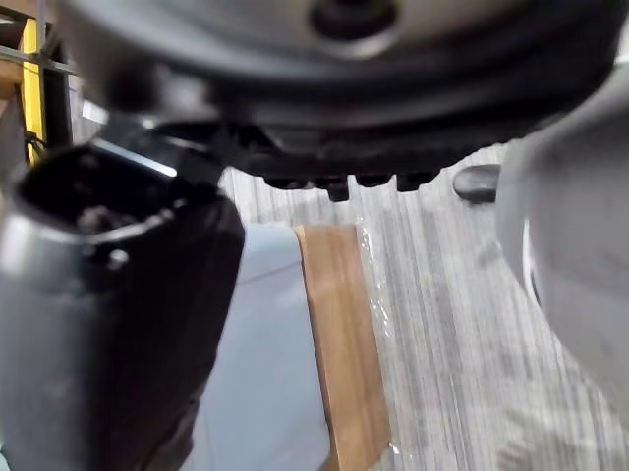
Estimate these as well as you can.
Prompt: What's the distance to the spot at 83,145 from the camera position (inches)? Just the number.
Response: 1.9

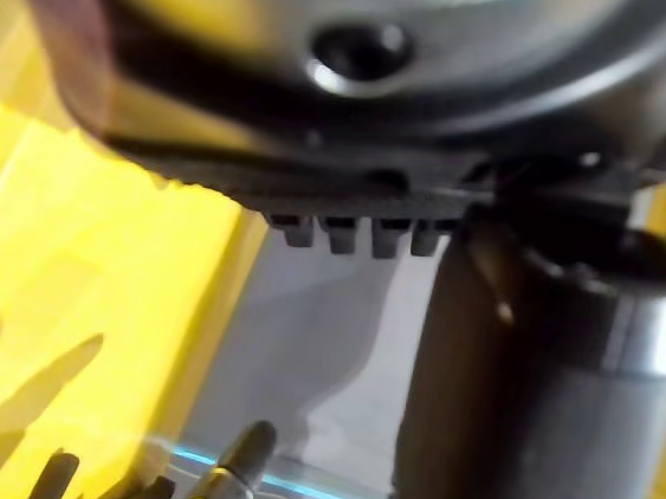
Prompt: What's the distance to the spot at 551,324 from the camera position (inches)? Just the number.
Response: 1.6

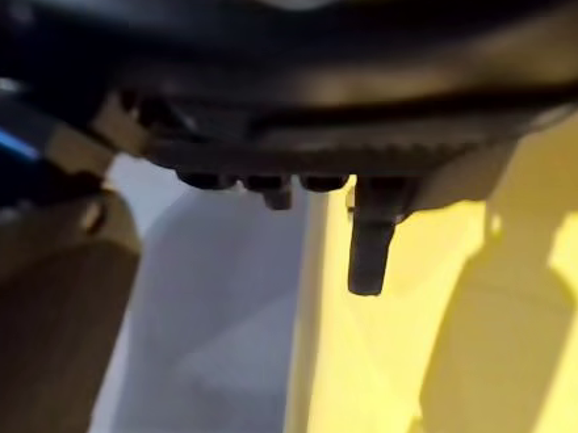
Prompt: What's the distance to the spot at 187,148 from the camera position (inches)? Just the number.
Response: 2.4

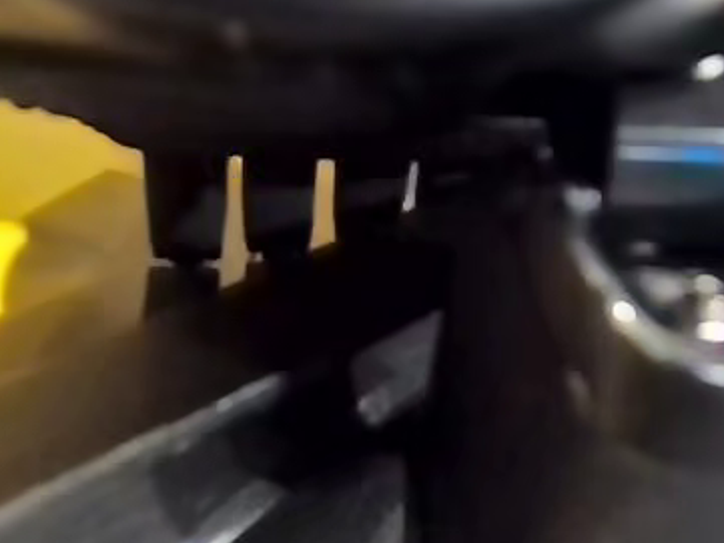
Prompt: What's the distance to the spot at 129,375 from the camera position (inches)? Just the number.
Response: 3.2

